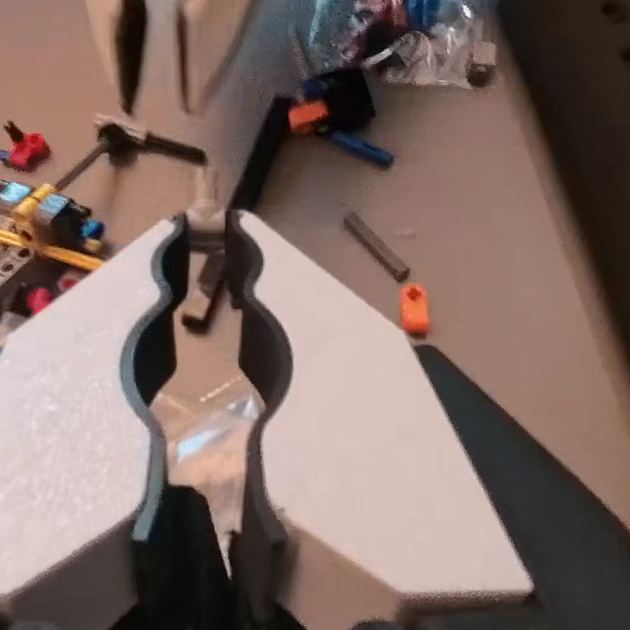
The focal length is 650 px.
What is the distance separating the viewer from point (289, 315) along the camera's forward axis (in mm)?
102

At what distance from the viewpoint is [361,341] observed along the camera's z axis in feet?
0.322

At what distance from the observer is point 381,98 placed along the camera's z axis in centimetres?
26.2

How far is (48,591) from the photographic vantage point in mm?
62

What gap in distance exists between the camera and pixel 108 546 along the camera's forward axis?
0.217 feet

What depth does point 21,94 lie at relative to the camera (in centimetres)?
27.3

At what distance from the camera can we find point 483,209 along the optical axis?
9.47 inches

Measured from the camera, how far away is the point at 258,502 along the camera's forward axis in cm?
7.3

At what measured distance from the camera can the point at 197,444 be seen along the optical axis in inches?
8.24
